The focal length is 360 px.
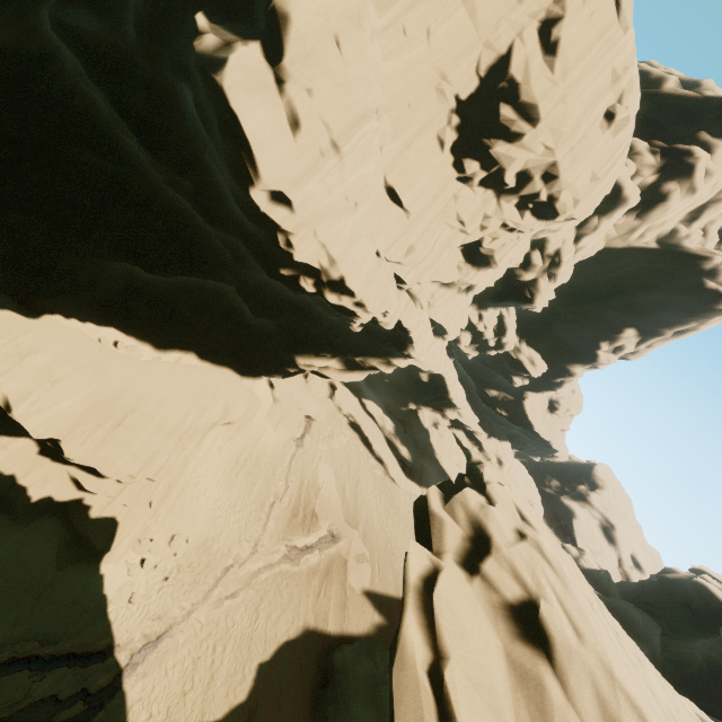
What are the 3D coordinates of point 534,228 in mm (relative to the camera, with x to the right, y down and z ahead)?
(9496, -7269, 19797)

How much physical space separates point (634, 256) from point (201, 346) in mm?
40746

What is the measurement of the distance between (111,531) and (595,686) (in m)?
19.3

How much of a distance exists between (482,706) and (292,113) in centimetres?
1052

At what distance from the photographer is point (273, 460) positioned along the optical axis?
28.3 m

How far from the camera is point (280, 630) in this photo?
20547 millimetres

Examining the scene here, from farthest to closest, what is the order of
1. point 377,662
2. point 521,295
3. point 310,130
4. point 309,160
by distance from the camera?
1. point 521,295
2. point 377,662
3. point 309,160
4. point 310,130

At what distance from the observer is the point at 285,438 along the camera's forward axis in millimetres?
30578

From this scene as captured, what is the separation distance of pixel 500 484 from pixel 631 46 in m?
21.6

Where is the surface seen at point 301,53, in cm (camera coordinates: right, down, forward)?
(-111, -577, 678)

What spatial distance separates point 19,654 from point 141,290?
52.3 ft

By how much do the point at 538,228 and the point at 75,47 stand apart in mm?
21088

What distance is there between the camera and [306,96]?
23.7 ft

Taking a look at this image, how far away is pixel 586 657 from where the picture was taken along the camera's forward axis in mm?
6082

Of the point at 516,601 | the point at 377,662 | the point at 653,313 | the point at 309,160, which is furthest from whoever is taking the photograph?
the point at 653,313

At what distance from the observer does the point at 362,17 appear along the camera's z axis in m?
8.42

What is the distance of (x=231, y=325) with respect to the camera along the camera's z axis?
24344mm

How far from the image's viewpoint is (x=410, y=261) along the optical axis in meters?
15.6

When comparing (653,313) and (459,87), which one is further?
(653,313)

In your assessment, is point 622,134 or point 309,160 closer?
point 309,160

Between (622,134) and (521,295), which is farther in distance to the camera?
(521,295)

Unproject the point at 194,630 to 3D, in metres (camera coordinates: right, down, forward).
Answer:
(-8.31, 13.44, 18.03)

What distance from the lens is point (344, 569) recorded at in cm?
2580
